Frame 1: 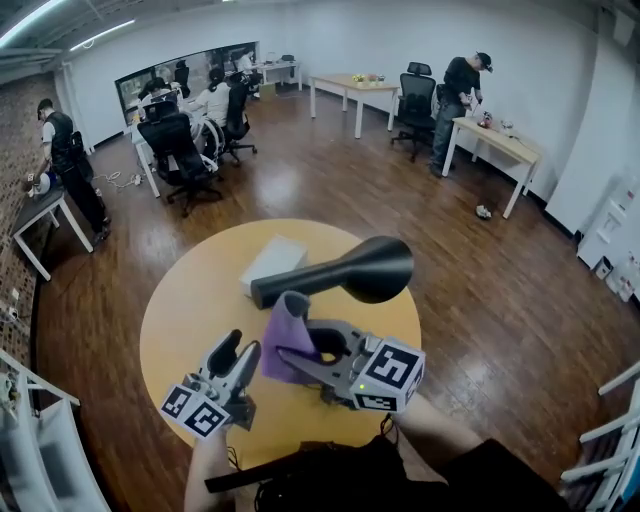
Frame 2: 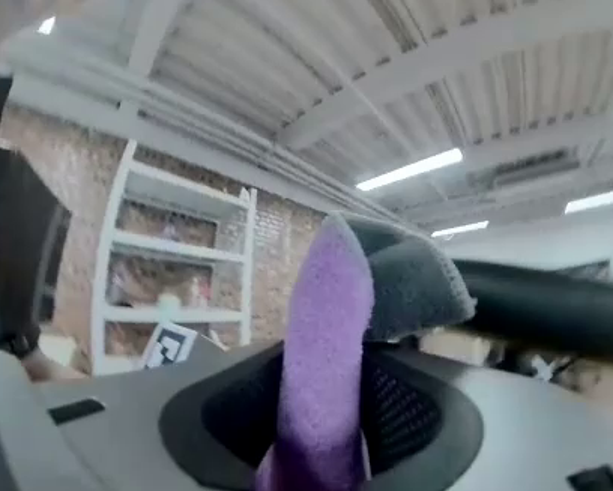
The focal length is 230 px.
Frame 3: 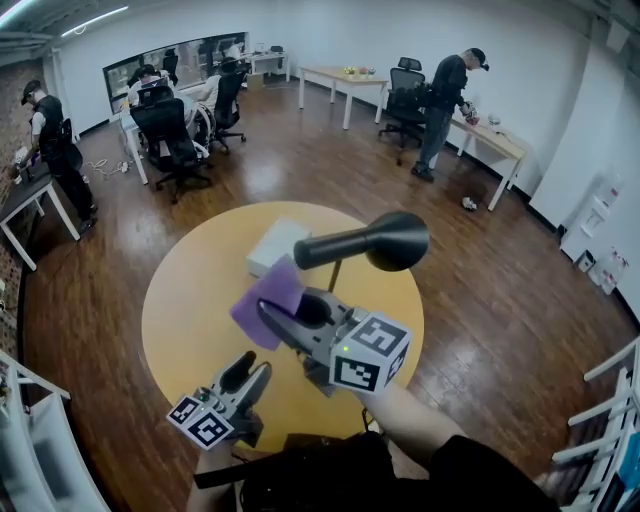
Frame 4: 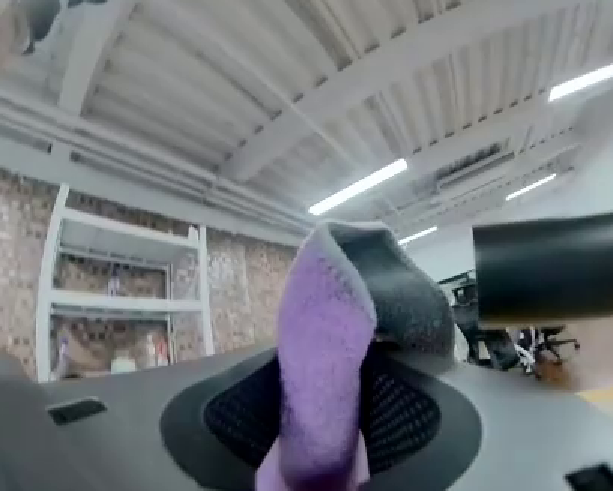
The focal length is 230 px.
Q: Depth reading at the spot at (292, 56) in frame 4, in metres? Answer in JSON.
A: {"answer_m": 1.37}
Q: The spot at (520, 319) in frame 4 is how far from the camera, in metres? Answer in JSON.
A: {"answer_m": 0.06}
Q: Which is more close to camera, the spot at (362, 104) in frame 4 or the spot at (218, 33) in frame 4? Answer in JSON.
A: {"answer": "spot at (218, 33) in frame 4"}
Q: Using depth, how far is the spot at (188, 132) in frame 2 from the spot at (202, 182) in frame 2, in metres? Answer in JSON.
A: {"answer_m": 0.55}
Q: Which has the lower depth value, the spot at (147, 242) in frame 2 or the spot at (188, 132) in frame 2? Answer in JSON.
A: {"answer": "spot at (147, 242) in frame 2"}
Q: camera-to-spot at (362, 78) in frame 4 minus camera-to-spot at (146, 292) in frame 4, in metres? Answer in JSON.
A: {"answer_m": -0.24}
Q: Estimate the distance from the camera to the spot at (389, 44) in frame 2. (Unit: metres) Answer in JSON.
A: {"answer_m": 1.27}
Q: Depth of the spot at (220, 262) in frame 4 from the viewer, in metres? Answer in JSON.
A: {"answer_m": 2.40}
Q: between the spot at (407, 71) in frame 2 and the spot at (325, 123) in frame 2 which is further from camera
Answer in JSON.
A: {"answer": "spot at (325, 123) in frame 2"}
